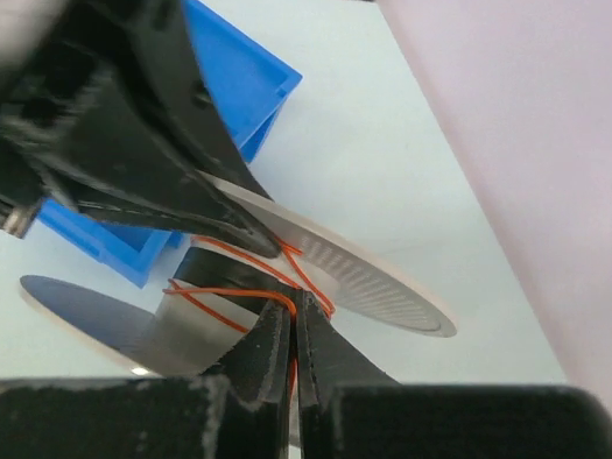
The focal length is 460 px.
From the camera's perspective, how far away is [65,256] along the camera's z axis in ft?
1.300

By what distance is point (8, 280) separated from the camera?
370 mm

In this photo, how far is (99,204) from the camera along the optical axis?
0.165m

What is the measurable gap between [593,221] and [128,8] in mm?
560

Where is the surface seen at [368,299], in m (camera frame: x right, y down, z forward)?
(0.030, 0.034, 0.220)

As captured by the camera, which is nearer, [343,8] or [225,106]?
[225,106]

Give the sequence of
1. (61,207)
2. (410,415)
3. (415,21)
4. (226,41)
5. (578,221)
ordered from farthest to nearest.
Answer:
(415,21) → (578,221) → (226,41) → (61,207) → (410,415)

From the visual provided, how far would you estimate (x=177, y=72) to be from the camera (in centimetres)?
12.4

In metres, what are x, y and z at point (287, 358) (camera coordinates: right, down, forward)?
(-0.004, 0.026, 0.091)

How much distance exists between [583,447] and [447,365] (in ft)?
1.661

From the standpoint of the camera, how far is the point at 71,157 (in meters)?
0.098

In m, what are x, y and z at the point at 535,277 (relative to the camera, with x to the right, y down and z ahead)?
(0.298, 0.063, 0.591)

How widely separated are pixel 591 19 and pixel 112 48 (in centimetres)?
55.5

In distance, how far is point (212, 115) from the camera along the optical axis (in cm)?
14.6

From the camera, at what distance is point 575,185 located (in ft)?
1.750

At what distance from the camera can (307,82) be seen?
0.615 meters

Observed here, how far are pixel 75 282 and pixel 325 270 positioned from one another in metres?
0.282

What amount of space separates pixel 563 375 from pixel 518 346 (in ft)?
0.239

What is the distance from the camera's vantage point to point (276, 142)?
54.8cm

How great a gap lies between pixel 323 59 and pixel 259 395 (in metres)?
0.637

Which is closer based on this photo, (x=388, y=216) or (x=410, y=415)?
(x=410, y=415)

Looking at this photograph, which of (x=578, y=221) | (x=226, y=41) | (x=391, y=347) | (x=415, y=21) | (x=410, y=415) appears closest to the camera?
(x=410, y=415)

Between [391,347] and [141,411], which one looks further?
[391,347]
